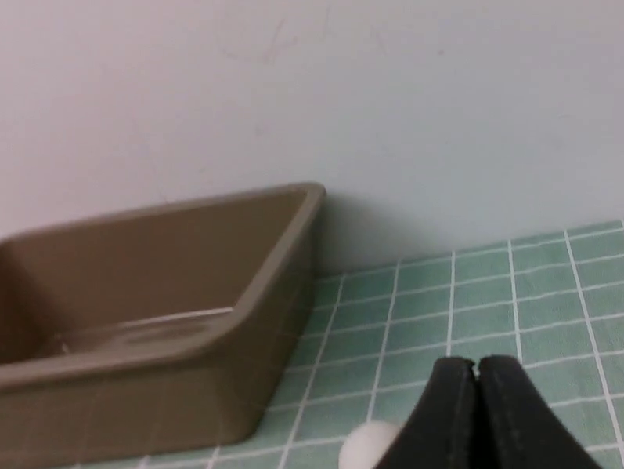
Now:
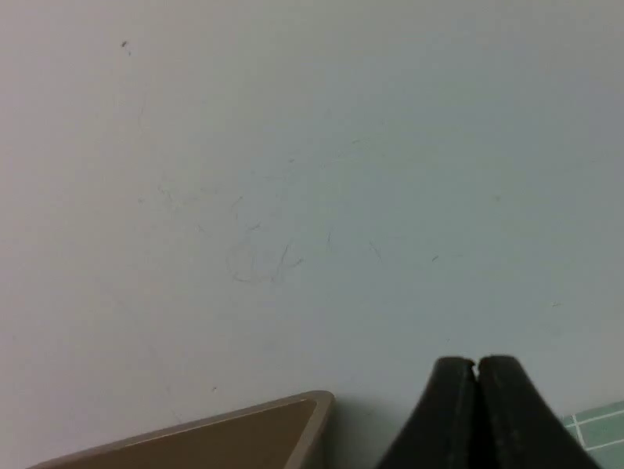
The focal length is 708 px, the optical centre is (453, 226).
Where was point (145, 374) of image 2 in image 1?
[129, 150]
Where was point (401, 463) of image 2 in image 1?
on the gripper
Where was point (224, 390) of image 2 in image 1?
[212, 173]
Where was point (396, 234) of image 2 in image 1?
[400, 23]
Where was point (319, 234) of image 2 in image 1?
[317, 14]
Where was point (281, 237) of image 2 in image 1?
[275, 14]
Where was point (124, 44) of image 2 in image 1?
out of view
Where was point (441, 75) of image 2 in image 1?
out of view
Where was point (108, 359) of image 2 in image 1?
[90, 131]
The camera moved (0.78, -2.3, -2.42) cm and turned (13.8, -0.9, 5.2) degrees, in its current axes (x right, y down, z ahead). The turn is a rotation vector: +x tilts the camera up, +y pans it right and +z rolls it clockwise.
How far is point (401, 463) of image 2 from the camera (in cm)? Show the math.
Same point in image 1: it moves with the camera, so can't triangulate
Depth by eye ≈ 8.3 cm
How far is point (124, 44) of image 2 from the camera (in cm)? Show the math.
Same point in image 1: out of view, so can't triangulate
Depth by eye ≈ 54.1 cm
